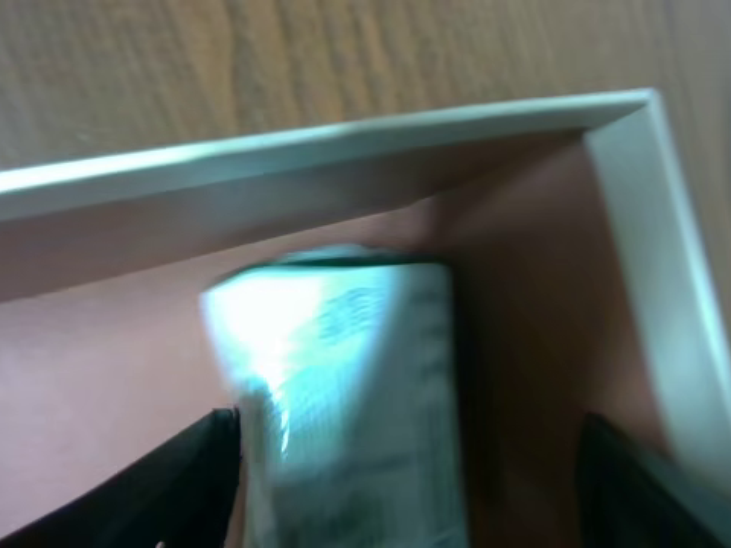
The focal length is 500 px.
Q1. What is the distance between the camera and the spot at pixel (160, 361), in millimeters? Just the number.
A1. 130

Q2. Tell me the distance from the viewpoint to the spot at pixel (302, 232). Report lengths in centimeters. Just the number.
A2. 14.3

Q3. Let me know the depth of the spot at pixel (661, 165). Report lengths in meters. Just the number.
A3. 0.074

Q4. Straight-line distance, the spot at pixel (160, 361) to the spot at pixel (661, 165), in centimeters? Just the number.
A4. 12.0

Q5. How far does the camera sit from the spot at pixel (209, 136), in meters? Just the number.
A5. 0.139

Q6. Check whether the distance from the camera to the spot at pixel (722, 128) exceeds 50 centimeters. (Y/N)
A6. N

